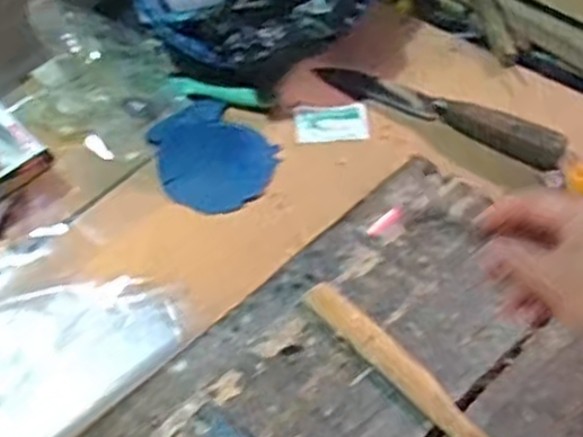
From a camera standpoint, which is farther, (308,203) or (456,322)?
(308,203)

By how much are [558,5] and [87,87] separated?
1.556 ft

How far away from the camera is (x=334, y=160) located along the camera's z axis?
2.525 ft

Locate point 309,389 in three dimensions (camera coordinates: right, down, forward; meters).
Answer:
(0.012, 0.120, 0.578)

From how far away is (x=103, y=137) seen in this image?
79.4 centimetres

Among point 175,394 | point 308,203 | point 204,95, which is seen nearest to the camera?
point 175,394

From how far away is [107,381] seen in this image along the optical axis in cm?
59.8

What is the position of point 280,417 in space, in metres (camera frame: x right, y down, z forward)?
(-0.009, 0.137, 0.564)

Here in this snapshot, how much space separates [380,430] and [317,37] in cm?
36.4

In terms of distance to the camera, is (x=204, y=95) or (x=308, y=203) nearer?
(x=308, y=203)

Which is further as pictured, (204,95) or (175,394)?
(204,95)

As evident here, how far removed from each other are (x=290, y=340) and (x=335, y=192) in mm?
179

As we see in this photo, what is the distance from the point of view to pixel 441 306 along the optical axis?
617 mm

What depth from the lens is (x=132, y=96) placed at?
818 mm

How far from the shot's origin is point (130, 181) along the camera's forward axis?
2.494 ft

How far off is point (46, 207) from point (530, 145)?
0.429m

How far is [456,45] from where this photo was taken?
0.863m

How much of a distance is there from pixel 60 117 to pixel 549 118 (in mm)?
463

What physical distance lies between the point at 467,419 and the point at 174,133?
15.59 inches

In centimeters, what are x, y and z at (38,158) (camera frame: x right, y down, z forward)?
(-22.3, -5.3, 72.2)

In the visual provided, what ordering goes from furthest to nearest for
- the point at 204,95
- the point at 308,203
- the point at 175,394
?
the point at 204,95 > the point at 308,203 > the point at 175,394

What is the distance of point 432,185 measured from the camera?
0.699 metres

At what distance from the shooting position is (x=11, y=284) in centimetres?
66.5
